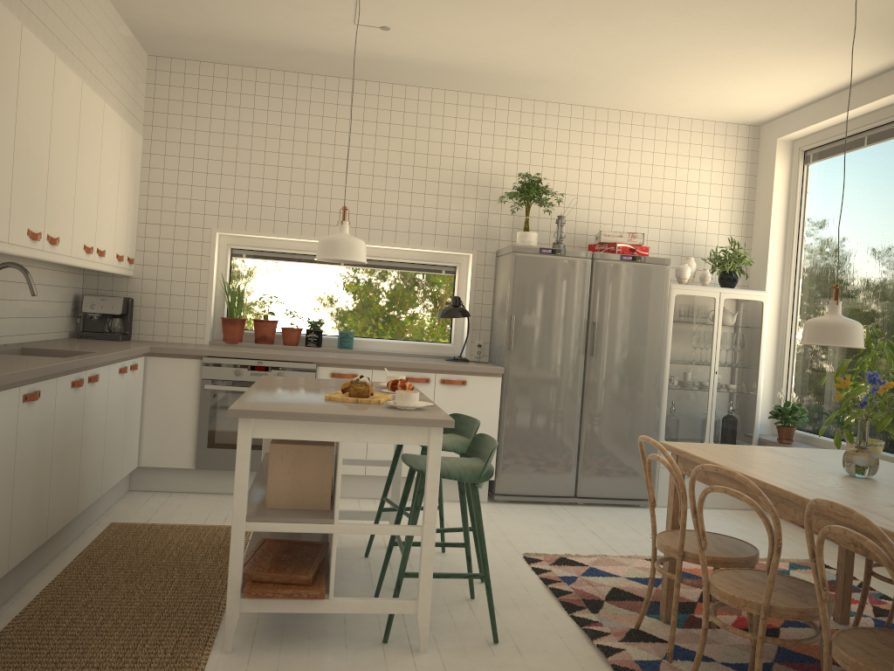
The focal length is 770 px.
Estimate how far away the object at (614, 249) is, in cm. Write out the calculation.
Edges: (588, 246), (648, 251)
True size ≈ 43.9 cm
Size in pixels = √((648 - 588)² + (251 - 246)²) = 60 px
Depth = focal length · true size / size in pixels = 770 · 43.9 / 60 = 563.4 cm
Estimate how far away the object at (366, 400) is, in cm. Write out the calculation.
Edges: (325, 396), (391, 399)
True size ≈ 28.0 cm
Size in pixels = √((391 - 325)² + (399 - 396)²) = 66 px
Depth = focal length · true size / size in pixels = 770 · 28.0 / 66 = 326.7 cm
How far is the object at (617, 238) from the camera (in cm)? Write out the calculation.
Edges: (596, 236), (644, 239)
True size ≈ 35.2 cm
Size in pixels = √((644 - 596)² + (239 - 236)²) = 48 px
Depth = focal length · true size / size in pixels = 770 · 35.2 / 48 = 564.7 cm
